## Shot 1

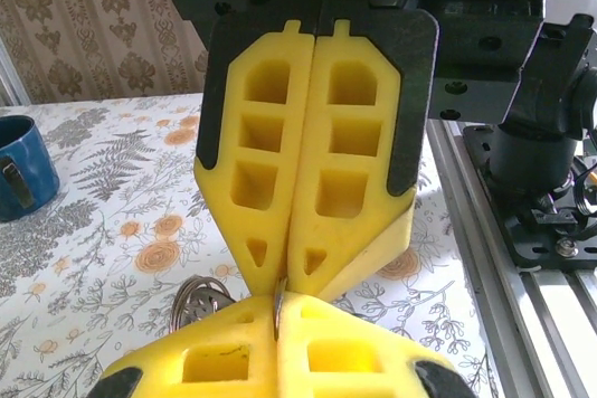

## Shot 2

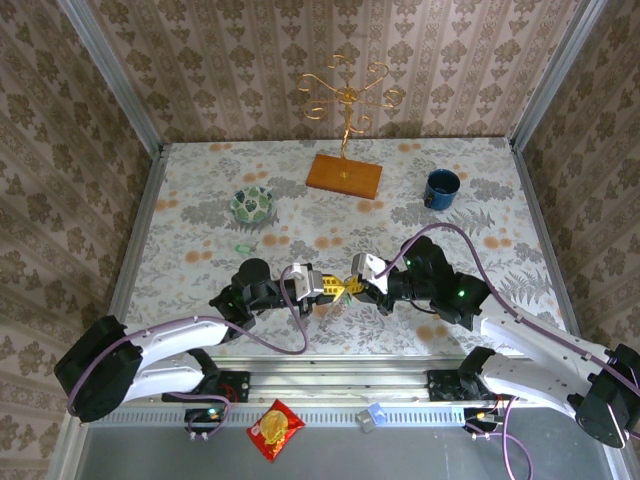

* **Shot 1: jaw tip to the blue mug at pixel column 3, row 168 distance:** 41.5 cm.
